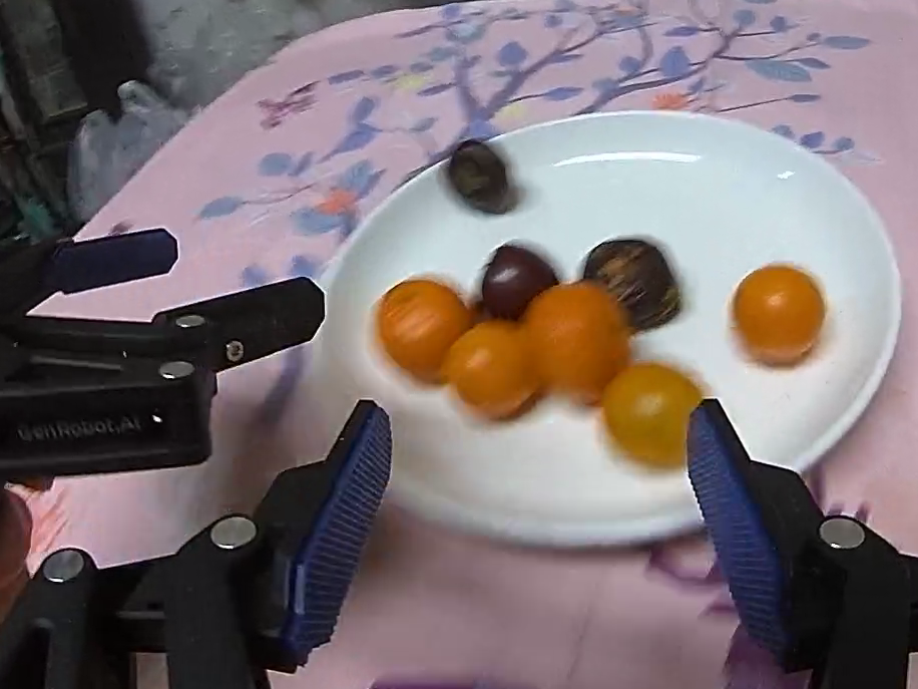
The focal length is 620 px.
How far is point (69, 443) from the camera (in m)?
0.088
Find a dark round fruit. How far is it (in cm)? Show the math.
Pixel: (478, 176)
Edge pixels: (465, 140), (491, 214)
Size in the image = sqrt((491 - 465)^2 + (214 - 140)^2) = 78 px
Actual size ≈ 4.3 cm
Depth = focal length * actual size / size in the image = 620 * 4.3 / 78 = 34.2 cm
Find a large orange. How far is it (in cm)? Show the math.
Pixel: (575, 339)
Edge pixels: (533, 359), (628, 329)
Size in the image = sqrt((628 - 533)^2 + (359 - 329)^2) = 100 px
Actual size ≈ 3.7 cm
Depth = focal length * actual size / size in the image = 620 * 3.7 / 100 = 22.9 cm
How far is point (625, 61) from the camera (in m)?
0.453
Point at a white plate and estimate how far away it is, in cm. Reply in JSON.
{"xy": [839, 216], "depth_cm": 26.1}
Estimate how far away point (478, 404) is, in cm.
22.2
